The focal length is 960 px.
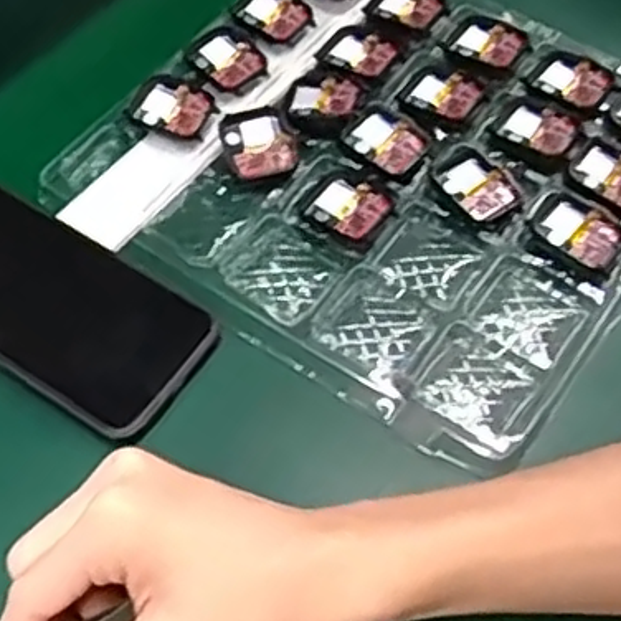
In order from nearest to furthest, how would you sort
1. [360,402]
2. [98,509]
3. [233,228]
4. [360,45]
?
1. [98,509]
2. [360,402]
3. [233,228]
4. [360,45]

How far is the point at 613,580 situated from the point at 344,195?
224 millimetres

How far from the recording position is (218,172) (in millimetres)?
512

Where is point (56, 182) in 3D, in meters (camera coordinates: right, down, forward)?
(-0.134, -0.067, 0.501)

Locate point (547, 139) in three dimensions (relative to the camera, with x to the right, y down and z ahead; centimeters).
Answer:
(12.6, -9.1, 51.4)

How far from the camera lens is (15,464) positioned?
0.551 meters

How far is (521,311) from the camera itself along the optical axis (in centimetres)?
47.5

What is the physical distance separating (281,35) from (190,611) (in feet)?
1.144

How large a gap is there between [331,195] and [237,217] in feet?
0.165

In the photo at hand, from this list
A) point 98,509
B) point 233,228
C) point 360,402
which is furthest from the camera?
point 233,228

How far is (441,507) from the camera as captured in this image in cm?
37.8

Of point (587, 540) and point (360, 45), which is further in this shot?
point (360, 45)

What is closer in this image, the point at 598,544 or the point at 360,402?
the point at 598,544

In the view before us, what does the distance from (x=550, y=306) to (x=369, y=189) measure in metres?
0.108

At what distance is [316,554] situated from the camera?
1.155 feet

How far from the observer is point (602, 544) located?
1.187 ft

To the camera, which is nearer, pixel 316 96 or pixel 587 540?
pixel 587 540

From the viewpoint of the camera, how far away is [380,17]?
1.857 ft

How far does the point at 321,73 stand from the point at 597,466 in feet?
0.886

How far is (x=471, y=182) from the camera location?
0.501 m

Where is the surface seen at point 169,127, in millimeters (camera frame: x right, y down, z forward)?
(-78, -101, 526)

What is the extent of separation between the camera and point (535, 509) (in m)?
0.371

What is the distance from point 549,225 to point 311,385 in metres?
0.148
